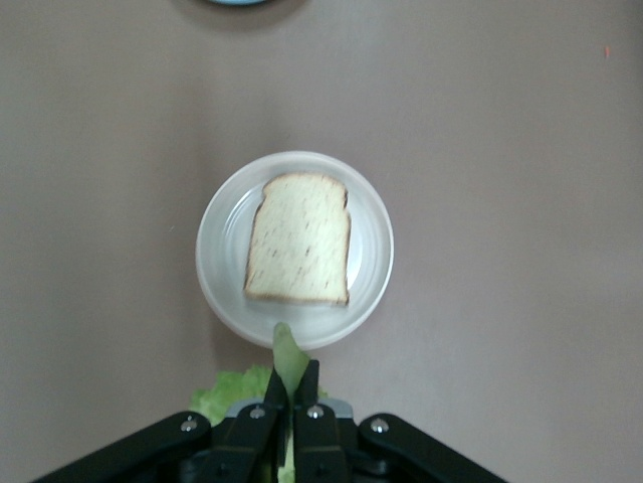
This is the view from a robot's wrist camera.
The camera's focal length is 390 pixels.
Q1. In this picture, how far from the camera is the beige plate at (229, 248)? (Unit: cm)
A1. Roughly 40.5 cm.

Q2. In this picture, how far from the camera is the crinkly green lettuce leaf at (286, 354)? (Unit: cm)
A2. Roughly 15.5 cm.

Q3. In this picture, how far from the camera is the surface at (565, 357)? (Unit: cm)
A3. Roughly 40.0 cm.

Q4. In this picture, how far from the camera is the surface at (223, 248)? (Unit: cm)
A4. Roughly 40.3 cm.

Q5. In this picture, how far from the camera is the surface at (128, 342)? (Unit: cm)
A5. Roughly 40.4 cm.

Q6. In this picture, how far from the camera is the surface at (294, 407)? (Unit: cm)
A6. Roughly 12.4 cm.

